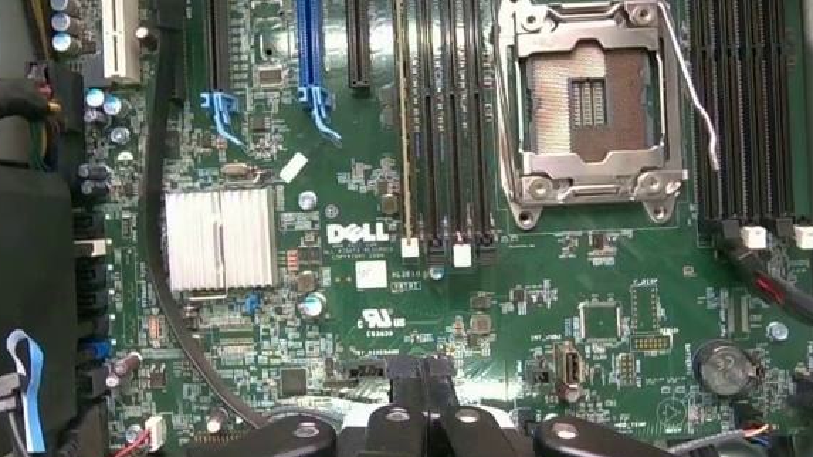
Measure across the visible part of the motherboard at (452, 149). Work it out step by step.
True size ≈ 31.0 cm
Edges: (88, 155), (804, 144)
Size in the image = sqrt((804 - 88)^2 + (155 - 144)^2) = 716 px
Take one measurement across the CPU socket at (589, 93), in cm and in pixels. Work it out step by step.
True size ≈ 8.4 cm
Edges: (585, 3), (596, 203)
Size in the image = sqrt((596 - 585)^2 + (203 - 3)^2) = 200 px
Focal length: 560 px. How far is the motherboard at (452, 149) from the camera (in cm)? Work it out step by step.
Depth = focal length * true size / size in the image = 560 * 31.0 / 716 = 24.2 cm
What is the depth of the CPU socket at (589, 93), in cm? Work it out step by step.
Depth = focal length * true size / size in the image = 560 * 8.4 / 200 = 23.5 cm
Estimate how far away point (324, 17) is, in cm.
24.3
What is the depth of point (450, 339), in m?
0.241
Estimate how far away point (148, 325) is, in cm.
24.7
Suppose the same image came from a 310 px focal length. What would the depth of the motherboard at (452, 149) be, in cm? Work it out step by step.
Depth = focal length * true size / size in the image = 310 * 31.0 / 716 = 13.4 cm
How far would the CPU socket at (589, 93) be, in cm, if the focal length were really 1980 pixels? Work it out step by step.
Depth = focal length * true size / size in the image = 1980 * 8.4 / 200 = 83.2 cm
